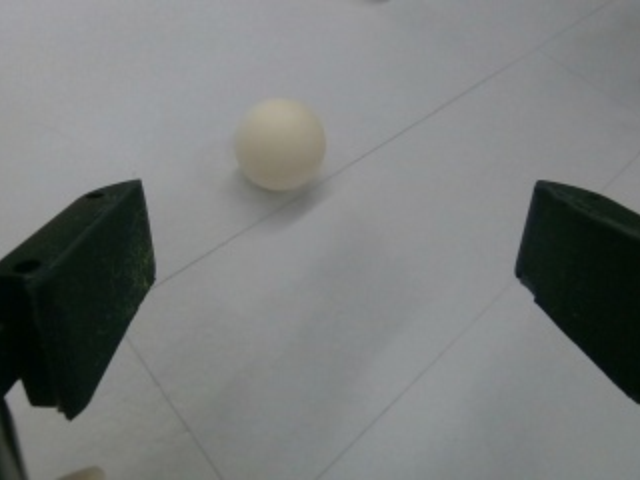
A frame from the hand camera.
Tell me how far into the scene the surface at (385, 387) sits, measured from the camera. No need to be exact.
Answer:
6 in
Give me the depth of the surface at (59, 457). No need to be exact.
Answer:
5 in
What's the distance between the surface at (287, 263) and the surface at (253, 303)? No need to be exact.
Answer:
1 in
distance from the surface at (59, 457) to the surface at (385, 387)? No need to be exact.
Answer:
4 in
What distance separates the surface at (253, 303) from the camera? No need to be exact.
Answer:
7 in
Compute the depth of the surface at (287, 263) in camera coordinates. No need to be exact.
Answer:
7 in
